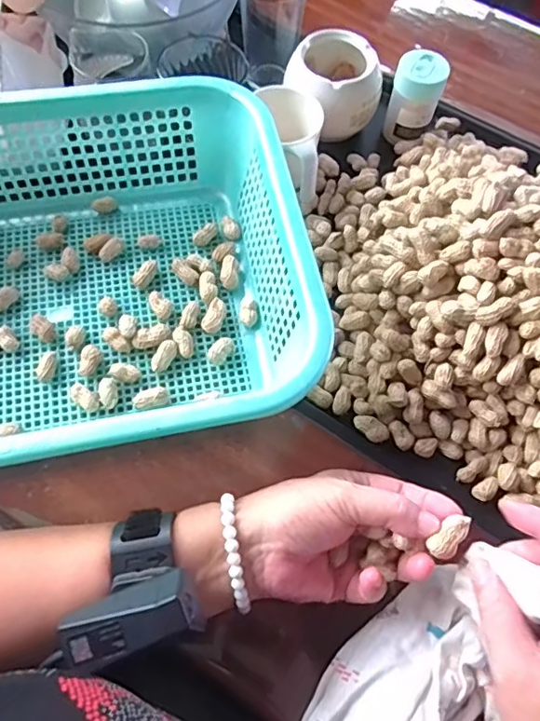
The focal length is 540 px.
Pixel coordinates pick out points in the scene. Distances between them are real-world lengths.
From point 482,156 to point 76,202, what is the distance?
385 millimetres

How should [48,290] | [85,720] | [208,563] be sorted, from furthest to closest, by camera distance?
[48,290]
[208,563]
[85,720]

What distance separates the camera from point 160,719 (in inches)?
9.16

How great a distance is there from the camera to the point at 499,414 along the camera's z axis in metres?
0.418

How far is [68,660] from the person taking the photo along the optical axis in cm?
27.0

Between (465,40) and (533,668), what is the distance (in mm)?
689

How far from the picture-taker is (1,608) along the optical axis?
0.923ft

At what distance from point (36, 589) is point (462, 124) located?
58.3 centimetres

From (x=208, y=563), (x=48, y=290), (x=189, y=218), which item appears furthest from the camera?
(x=189, y=218)

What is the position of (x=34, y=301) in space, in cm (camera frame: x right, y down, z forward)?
(-19.8, -5.0, 45.8)

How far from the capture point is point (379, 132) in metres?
0.592

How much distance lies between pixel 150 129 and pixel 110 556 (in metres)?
0.348

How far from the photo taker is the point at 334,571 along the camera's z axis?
1.110ft

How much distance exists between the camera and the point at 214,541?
0.313m

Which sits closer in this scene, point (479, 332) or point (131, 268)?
point (479, 332)

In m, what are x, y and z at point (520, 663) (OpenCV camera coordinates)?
(0.120, 0.145, 0.260)

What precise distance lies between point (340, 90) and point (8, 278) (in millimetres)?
351

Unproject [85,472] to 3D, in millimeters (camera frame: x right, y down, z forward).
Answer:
(-139, 84, 409)

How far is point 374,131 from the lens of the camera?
0.592 metres

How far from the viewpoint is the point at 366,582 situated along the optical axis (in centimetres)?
31.2

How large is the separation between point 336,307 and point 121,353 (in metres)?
0.190

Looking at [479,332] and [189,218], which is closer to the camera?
[479,332]
